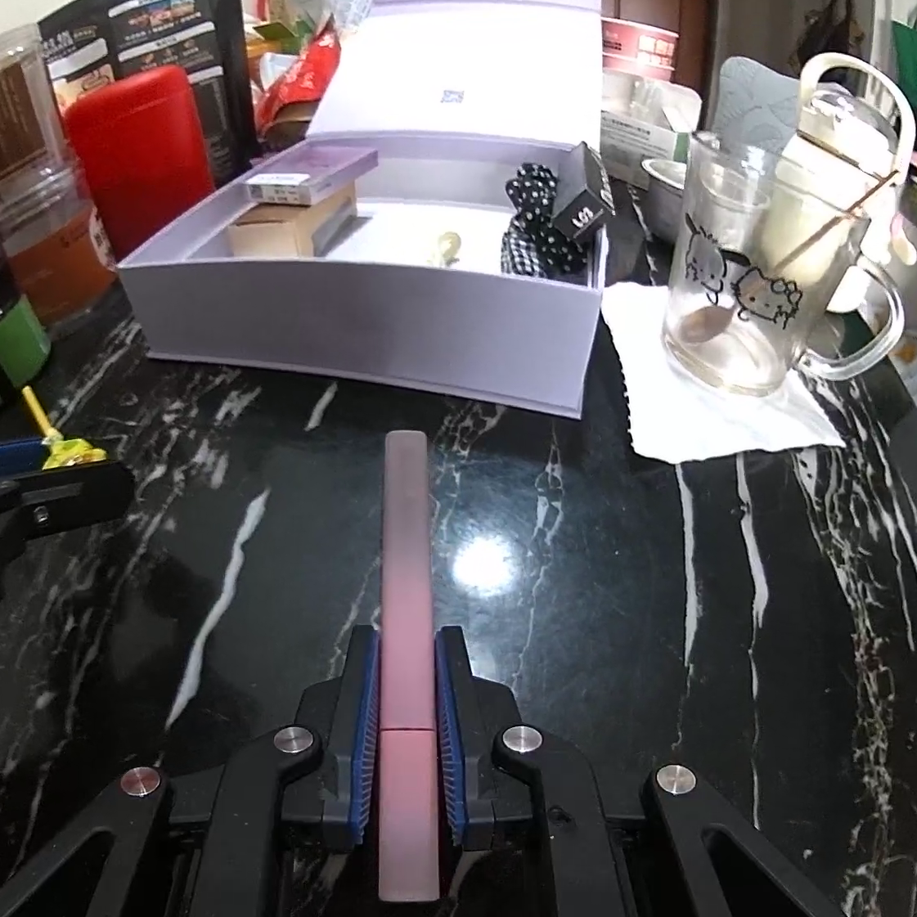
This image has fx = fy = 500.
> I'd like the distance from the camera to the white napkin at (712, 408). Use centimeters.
The white napkin at (712, 408) sits about 19 centimeters away.
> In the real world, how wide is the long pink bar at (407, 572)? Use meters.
About 0.01 meters.
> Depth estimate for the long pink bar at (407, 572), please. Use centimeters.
About 12 centimeters from the camera.
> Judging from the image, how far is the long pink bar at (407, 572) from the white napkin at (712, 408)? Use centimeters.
They're about 16 centimeters apart.
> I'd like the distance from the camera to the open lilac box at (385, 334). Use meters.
Estimated at 0.19 meters.
